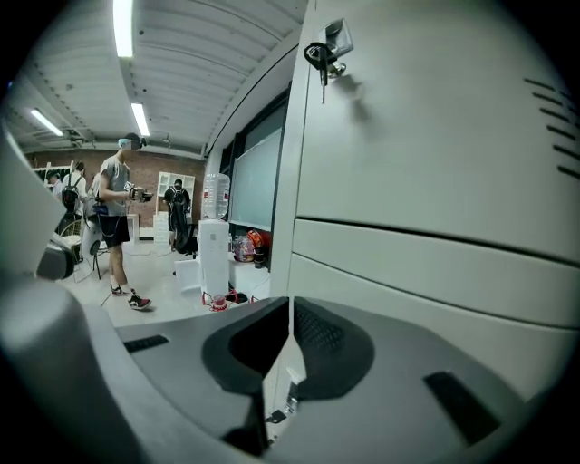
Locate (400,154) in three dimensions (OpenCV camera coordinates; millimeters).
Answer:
(57, -39, 53)

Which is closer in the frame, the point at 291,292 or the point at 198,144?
the point at 291,292

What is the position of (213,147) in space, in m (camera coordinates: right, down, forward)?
(-1.943, -2.107, 2.899)

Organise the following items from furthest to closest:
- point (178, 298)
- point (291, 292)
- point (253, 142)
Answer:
point (253, 142) > point (178, 298) > point (291, 292)

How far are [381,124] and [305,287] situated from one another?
0.400ft

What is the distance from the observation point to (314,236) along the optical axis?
9.7 cm

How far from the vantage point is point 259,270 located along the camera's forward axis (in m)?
1.349

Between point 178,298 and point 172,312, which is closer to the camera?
point 172,312

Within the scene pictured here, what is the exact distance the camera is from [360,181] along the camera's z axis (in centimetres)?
7.1

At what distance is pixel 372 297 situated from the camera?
0.065 metres

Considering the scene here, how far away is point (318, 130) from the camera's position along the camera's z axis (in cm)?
9.2

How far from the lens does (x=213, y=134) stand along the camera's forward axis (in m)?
2.668

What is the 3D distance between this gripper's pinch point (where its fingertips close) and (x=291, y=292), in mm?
12

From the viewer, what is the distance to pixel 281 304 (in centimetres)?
9.4

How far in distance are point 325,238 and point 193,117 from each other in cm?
365.0

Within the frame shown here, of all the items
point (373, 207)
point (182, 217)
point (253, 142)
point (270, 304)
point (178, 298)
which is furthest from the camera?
point (253, 142)

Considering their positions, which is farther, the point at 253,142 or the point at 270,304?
the point at 253,142

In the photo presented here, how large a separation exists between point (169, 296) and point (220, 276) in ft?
2.336

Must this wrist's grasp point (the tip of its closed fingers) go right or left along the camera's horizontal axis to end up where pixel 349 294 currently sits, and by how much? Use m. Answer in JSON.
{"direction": "right", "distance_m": 0.044}

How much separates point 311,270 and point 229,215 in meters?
2.666

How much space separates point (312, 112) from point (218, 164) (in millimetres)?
3839

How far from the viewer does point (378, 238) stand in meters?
0.065

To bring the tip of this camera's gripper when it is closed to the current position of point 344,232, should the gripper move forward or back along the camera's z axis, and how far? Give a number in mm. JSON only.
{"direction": "back", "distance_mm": 27}

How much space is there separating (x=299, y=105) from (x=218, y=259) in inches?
53.98

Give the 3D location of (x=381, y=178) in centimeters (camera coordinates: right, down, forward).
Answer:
(4.9, -2.8, 6.2)

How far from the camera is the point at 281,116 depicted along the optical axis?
141.7 cm

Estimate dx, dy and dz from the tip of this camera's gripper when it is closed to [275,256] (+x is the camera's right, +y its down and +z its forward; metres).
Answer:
(-0.007, -0.027, 0.025)
